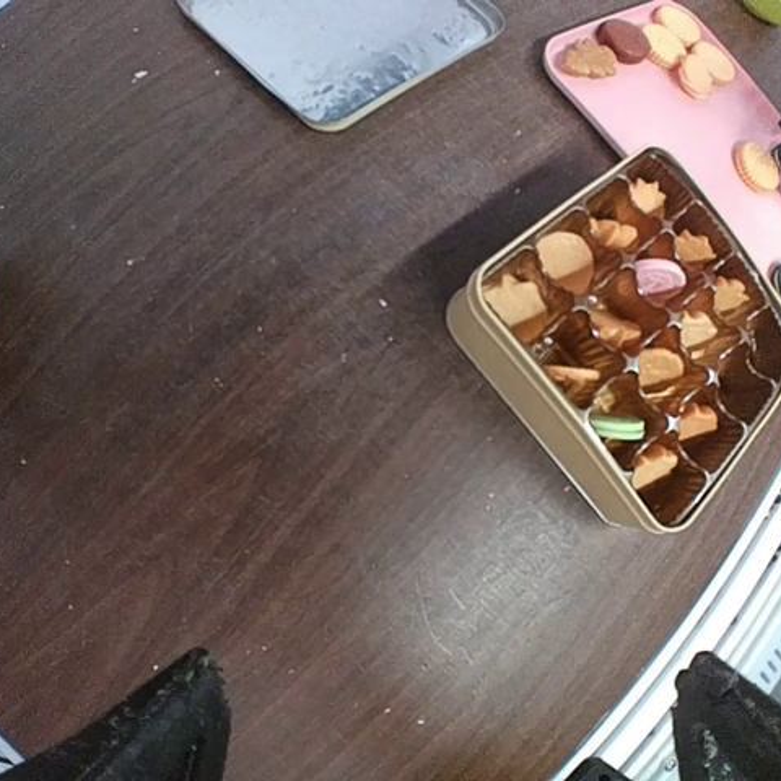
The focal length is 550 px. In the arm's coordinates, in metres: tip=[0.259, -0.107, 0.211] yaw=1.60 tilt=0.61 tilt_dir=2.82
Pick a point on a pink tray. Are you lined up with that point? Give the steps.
Pink tray: pixel (638, 106)
Spot straight below the gripper: (364, 555)
Gap right in the image ≈ 0.200 m
Gap up in the image ≈ 0.330 m
Image right, in the arm's axes = (cos(yaw), sin(yaw)) = (cos(1.60), sin(1.60)) = (-0.029, 1.000)
Image up, in the arm's axes = (-sin(yaw), cos(yaw)) = (-1.000, -0.029)
Move = gap right × image right + gap up × image up = 0.200 × (-0.029, 1.000) + 0.330 × (-1.000, -0.029) = (-0.336, 0.190) m
Goal = tip + move = (0.259, -0.107) + (-0.336, 0.190) = (-0.077, 0.083) m
Distance to move = √((-0.336)² + 0.190²) = 0.386 m
Lined up (within 0.02 m)? 0.386 ≥ 0.02, so no
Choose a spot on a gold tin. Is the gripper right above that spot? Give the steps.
Gold tin: pixel (744, 370)
Spot straight below the gripper: (364, 555)
Gap right in the image ≈ 0.236 m
Gap up in the image ≈ 0.109 m
Image right, in the arm's axes = (cos(yaw), sin(yaw)) = (cos(1.60), sin(1.60)) = (-0.029, 1.000)
Image up, in the arm's axes = (-sin(yaw), cos(yaw)) = (-1.000, -0.029)
Move = gap right × image right + gap up × image up = 0.236 × (-0.029, 1.000) + 0.109 × (-1.000, -0.029) = (-0.116, 0.233) m
Goal = tip + move = (0.259, -0.107) + (-0.116, 0.233) = (0.143, 0.126) m
Distance to move = √((-0.116)² + 0.233²) = 0.260 m
Lined up (within 0.02 m)? 0.260 ≥ 0.02, so no
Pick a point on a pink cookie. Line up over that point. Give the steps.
Pink cookie: pixel (661, 275)
Spot straight below the gripper: (364, 555)
Gap right in the image ≈ 0.168 m
Gap up in the image ≈ 0.161 m
Image right, in the arm's axes = (cos(yaw), sin(yaw)) = (cos(1.60), sin(1.60)) = (-0.029, 1.000)
Image up, in the arm's axes = (-sin(yaw), cos(yaw)) = (-1.000, -0.029)
Move = gap right × image right + gap up × image up = 0.168 × (-0.029, 1.000) + 0.161 × (-1.000, -0.029) = (-0.166, 0.163) m
Goal = tip + move = (0.259, -0.107) + (-0.166, 0.163) = (0.093, 0.056) m
Distance to move = √((-0.166)² + 0.163²) = 0.233 m
Lined up before the move (within 0.02 m)? 0.233 ≥ 0.02, so no
